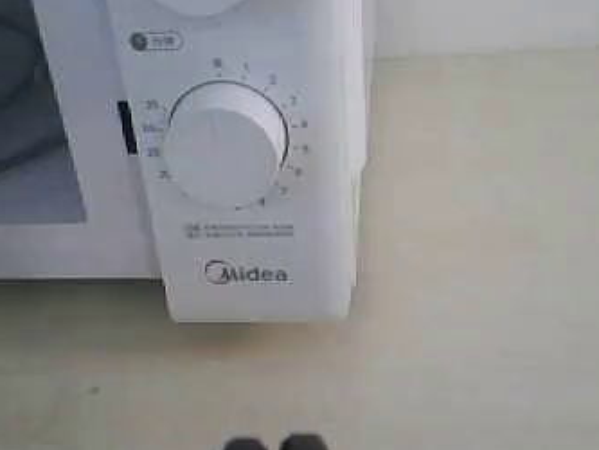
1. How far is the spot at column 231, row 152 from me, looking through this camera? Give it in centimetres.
Approx. 32.7 centimetres
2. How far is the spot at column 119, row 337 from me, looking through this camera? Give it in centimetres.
Approx. 42.3 centimetres
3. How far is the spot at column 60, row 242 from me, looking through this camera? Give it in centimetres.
Approx. 41.8 centimetres
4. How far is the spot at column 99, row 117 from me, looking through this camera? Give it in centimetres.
Approx. 37.7 centimetres
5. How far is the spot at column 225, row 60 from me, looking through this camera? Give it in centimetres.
Approx. 32.3 centimetres
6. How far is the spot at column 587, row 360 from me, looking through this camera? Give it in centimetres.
Approx. 39.1 centimetres
